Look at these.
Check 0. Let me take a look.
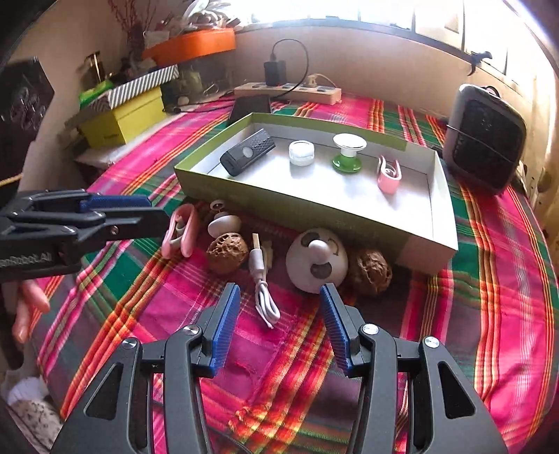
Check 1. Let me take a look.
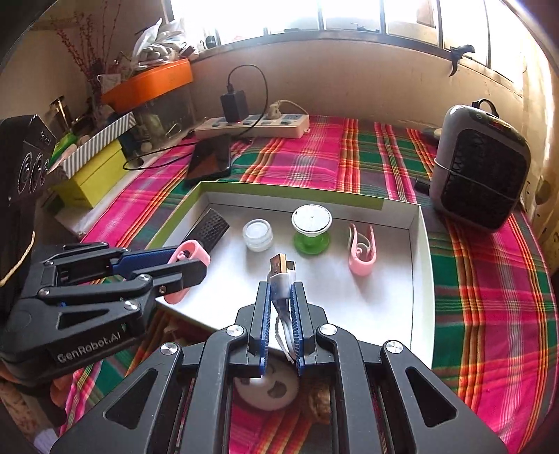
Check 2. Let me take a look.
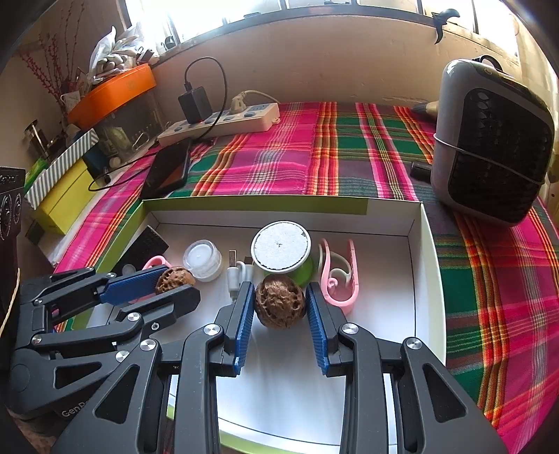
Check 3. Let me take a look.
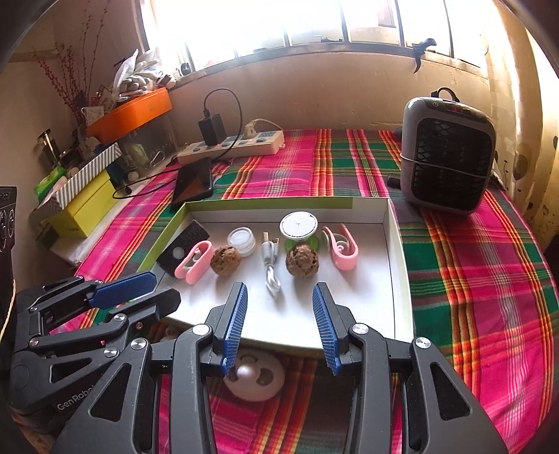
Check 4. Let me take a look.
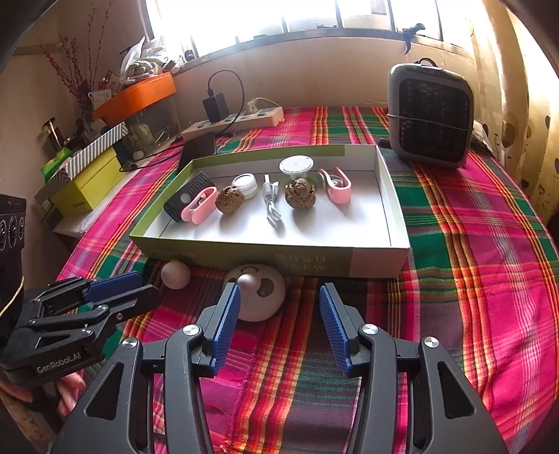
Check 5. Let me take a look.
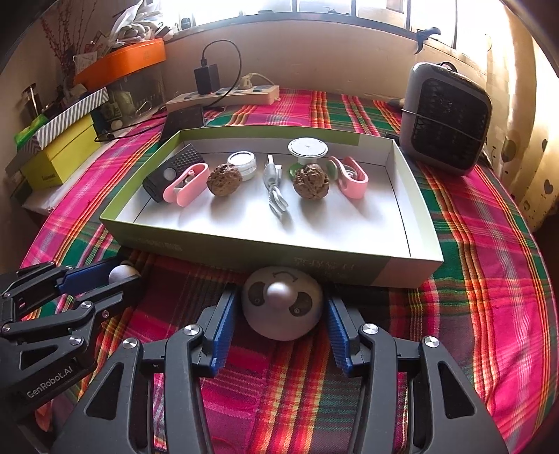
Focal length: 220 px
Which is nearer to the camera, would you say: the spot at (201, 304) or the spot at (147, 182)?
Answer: spot at (201, 304)
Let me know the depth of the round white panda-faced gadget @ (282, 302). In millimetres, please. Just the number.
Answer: 100
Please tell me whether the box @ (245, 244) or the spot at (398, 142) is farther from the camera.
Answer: spot at (398, 142)
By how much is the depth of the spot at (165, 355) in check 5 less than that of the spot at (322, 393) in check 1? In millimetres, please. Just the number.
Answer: 37
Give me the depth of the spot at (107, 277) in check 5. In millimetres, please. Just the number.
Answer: 122
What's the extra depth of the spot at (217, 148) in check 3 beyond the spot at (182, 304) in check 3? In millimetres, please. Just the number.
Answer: 234
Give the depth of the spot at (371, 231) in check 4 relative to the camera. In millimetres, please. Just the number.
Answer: 171
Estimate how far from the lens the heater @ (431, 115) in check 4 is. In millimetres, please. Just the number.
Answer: 174
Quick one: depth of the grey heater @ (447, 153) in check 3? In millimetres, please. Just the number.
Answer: 160
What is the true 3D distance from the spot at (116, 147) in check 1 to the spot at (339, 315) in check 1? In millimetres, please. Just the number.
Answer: 535
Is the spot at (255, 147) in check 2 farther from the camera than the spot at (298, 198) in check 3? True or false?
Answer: True
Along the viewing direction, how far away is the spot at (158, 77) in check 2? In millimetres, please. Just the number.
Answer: 388
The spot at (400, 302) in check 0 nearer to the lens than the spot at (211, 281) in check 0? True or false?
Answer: True
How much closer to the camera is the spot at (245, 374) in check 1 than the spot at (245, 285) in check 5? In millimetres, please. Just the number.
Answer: 49
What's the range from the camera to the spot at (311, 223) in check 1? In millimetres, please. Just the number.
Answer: 174
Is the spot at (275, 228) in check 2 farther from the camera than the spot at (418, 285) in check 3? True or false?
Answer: False
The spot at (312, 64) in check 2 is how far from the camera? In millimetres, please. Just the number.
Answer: 331
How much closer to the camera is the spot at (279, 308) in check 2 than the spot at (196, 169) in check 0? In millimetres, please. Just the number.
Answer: 101
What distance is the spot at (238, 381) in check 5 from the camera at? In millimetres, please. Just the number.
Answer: 95
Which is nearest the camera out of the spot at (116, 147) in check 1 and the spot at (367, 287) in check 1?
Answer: spot at (367, 287) in check 1
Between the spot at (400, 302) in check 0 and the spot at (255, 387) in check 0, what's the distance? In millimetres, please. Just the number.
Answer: 106
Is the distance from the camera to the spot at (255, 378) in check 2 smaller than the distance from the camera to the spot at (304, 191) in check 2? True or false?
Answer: True
